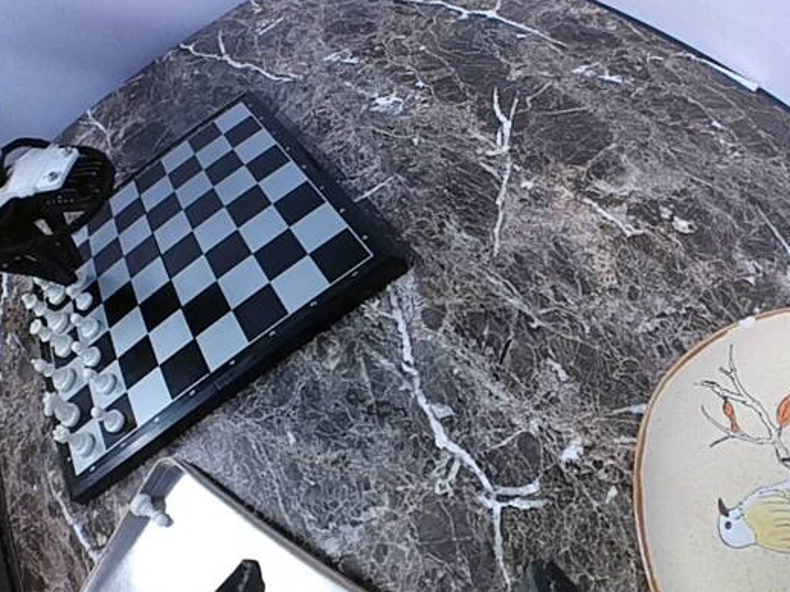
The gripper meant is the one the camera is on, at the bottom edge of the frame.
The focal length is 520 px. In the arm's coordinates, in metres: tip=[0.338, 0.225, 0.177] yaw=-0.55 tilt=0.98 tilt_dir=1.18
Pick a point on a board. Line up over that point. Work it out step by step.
Board: pixel (232, 250)
Going straight down, the gripper lands at: (475, 589)
Error right in the picture: about -0.157 m
Error up in the picture: about 0.223 m
Picture right, in the arm's axes = (cos(yaw), sin(yaw)) = (cos(-0.55), sin(-0.55)) = (0.853, -0.523)
Picture up, in the arm's axes = (-sin(yaw), cos(yaw)) = (0.523, 0.853)
Move = error right * picture right + error up * picture up = -0.157 * (0.853, -0.523) + 0.223 * (0.523, 0.853) = (-0.017, 0.272) m
Target = tip + move = (0.338, 0.225) + (-0.017, 0.272) = (0.321, 0.497) m
Distance to move = sqrt((-0.017)^2 + 0.272^2) = 0.273 m
Lined up already (within 0.02 m)? 0.273 >= 0.02, so no
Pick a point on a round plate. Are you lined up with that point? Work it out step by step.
Round plate: pixel (764, 473)
Going straight down, the gripper lands at: (475, 589)
Error right in the picture: about 0.153 m
Error up in the picture: about 0.037 m
Picture right, in the arm's axes = (cos(yaw), sin(yaw)) = (cos(-0.55), sin(-0.55)) = (0.853, -0.523)
Picture up, in the arm's axes = (-sin(yaw), cos(yaw)) = (0.523, 0.853)
Move = error right * picture right + error up * picture up = 0.153 * (0.853, -0.523) + 0.037 * (0.523, 0.853) = (0.150, -0.048) m
Target = tip + move = (0.338, 0.225) + (0.150, -0.048) = (0.488, 0.177) m
Distance to move = sqrt(0.150^2 + (-0.048)^2) = 0.157 m
Lined up (within 0.02 m)? 0.157 >= 0.02, so no
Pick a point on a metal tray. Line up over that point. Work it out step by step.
Metal tray: pixel (157, 572)
Going straight down, the gripper lands at: (475, 589)
Error right in the picture: about -0.192 m
Error up in the picture: about 0.001 m
Picture right, in the arm's axes = (cos(yaw), sin(yaw)) = (cos(-0.55), sin(-0.55)) = (0.853, -0.523)
Picture up, in the arm's axes = (-sin(yaw), cos(yaw)) = (0.523, 0.853)
Move = error right * picture right + error up * picture up = -0.192 * (0.853, -0.523) + 0.001 * (0.523, 0.853) = (-0.163, 0.101) m
Target = tip + move = (0.338, 0.225) + (-0.163, 0.101) = (0.175, 0.326) m
Distance to move = sqrt((-0.163)^2 + 0.101^2) = 0.192 m
Lined up already (within 0.02 m)? 0.192 >= 0.02, so no
